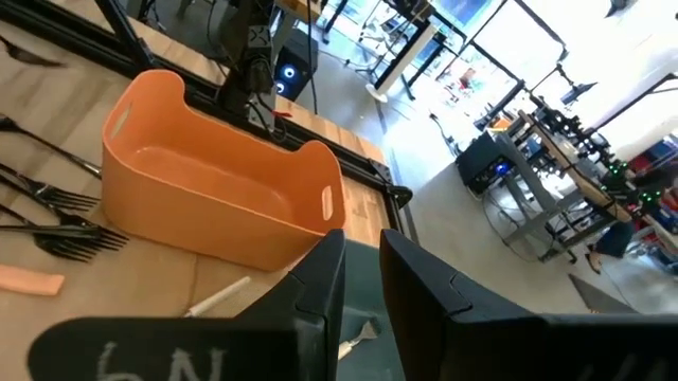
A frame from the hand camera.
please estimate depth for the spot at pixel x=646, y=259
(Unit: m) Return JSON.
Answer: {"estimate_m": 4.80}
Tell me the distance between the spot at pixel x=480, y=217 and the spot at pixel x=646, y=259. (Unit: m) Return JSON.
Answer: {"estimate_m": 3.45}
I need to know which is nearer the camera, the spot at pixel x=150, y=230 or the spot at pixel x=601, y=64. Return JSON.
Answer: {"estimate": "spot at pixel x=150, y=230"}
